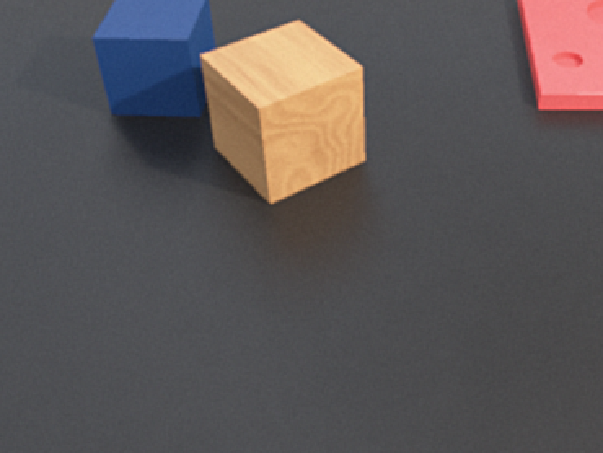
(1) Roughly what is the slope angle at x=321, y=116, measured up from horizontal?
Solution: 90°
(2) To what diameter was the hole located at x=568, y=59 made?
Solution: 17 millimeters
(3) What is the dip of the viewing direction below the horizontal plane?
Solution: 43°
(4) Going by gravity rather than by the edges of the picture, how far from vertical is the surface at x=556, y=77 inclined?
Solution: 90°
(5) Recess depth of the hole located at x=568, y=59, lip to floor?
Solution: 4 millimeters
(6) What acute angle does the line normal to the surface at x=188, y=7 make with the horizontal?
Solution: 90°
